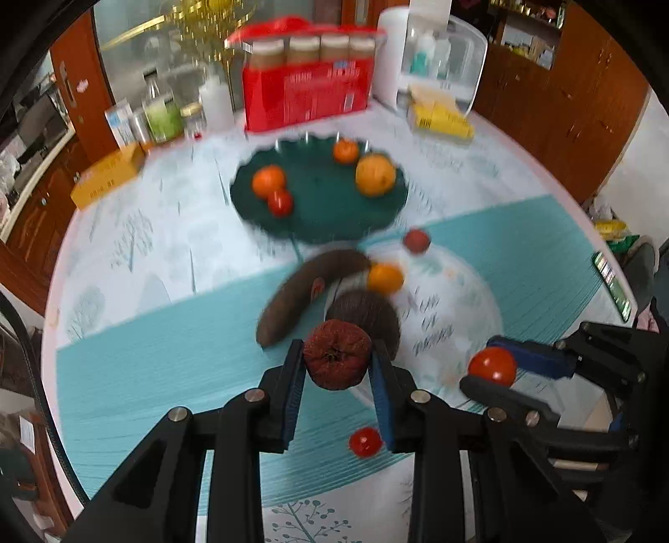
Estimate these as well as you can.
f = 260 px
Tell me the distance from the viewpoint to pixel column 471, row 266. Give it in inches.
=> 11.5
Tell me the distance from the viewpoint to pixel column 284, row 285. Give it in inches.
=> 9.3
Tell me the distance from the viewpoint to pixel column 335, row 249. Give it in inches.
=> 10.2
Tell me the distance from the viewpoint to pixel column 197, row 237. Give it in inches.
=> 11.8
